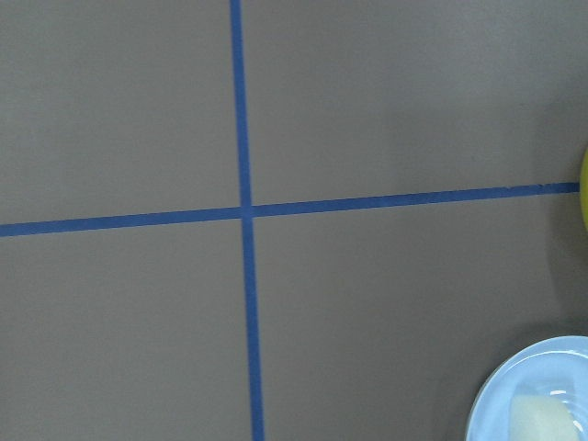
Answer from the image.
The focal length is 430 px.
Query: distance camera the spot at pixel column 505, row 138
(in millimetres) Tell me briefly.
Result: Somewhere near 388 millimeters.
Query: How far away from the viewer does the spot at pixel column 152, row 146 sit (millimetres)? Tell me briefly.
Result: Depth: 367 millimeters.
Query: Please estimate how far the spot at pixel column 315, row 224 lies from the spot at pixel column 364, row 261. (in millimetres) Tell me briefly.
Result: Close to 52 millimeters.
